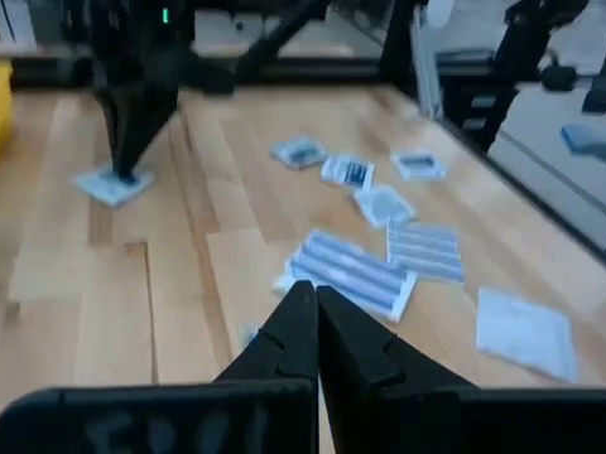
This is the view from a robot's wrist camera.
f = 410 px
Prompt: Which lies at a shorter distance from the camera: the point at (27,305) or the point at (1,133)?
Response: point at (27,305)

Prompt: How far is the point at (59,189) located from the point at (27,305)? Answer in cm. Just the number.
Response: 12

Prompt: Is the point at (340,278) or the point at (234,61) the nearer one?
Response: point at (340,278)

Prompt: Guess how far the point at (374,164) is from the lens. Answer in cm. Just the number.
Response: 43

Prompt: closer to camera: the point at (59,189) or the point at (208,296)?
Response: point at (208,296)

